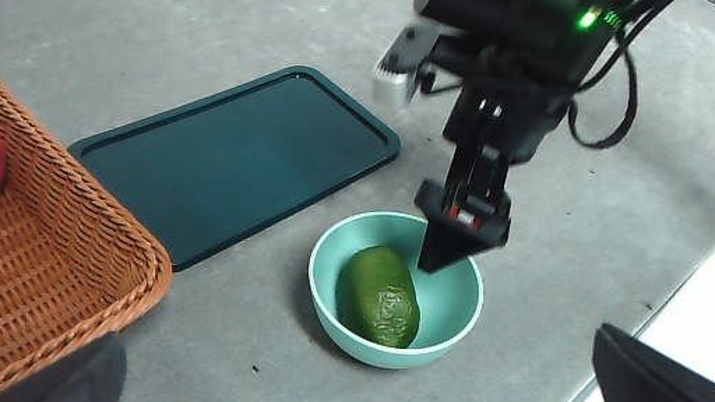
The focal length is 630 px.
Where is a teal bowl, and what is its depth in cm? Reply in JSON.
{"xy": [467, 302], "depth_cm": 44.0}
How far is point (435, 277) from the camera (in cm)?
47.1
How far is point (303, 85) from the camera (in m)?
0.660
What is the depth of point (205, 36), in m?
0.702
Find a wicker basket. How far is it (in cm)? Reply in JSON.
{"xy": [60, 263], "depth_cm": 45.0}
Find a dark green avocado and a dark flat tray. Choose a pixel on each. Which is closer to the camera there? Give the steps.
Dark green avocado: pixel (380, 295), depth ≈ 42.7 cm
Dark flat tray: pixel (233, 158), depth ≈ 56.6 cm
Depths: 42.7 < 56.6
Closer: dark green avocado
